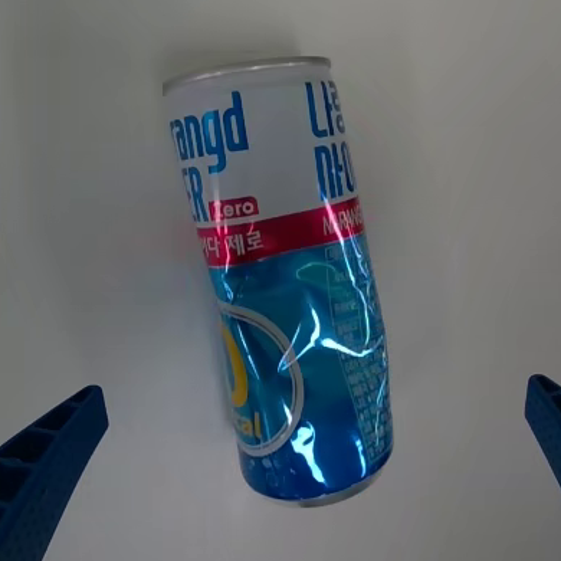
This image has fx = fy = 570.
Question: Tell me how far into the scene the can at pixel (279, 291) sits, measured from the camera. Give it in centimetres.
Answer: 15.9 centimetres

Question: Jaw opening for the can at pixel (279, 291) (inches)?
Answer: 1.9 inches

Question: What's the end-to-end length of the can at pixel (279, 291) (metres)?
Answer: 0.129 metres

